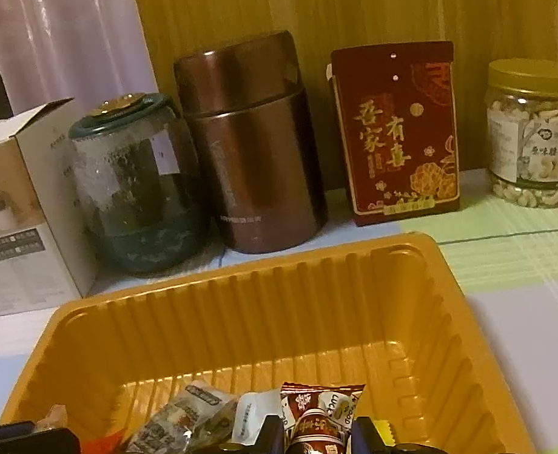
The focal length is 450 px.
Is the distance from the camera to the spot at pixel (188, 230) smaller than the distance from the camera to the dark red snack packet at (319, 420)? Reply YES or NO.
NO
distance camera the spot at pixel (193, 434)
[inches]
9.2
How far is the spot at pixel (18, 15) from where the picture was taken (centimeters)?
116.3
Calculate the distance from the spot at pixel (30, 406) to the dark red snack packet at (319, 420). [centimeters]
20.1
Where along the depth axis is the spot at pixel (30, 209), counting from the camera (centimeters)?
37.8
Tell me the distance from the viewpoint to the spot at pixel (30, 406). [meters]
0.235
